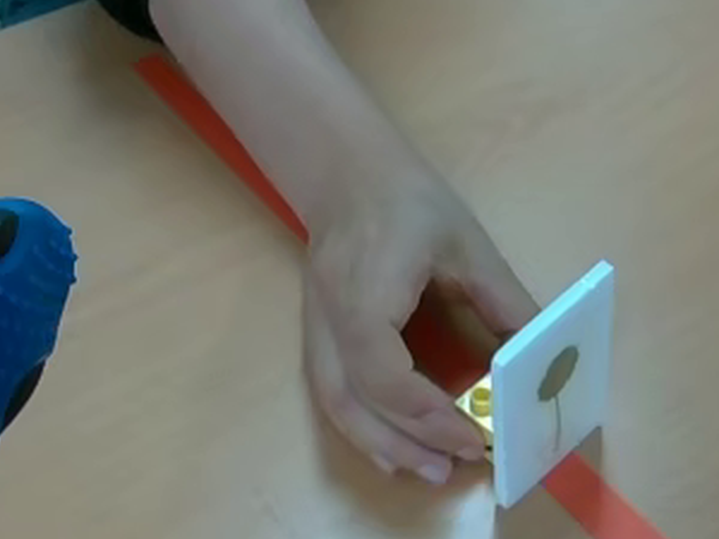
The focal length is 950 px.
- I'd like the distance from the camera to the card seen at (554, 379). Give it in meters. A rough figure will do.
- About 0.32 m.
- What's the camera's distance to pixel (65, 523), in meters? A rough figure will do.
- About 0.36 m.
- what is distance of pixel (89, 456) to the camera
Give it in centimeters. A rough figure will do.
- About 38 cm.
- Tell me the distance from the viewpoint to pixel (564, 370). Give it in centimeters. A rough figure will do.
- About 32 cm.
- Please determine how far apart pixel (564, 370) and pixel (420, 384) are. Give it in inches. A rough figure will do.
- About 2 in.
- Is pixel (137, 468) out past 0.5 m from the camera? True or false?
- False.
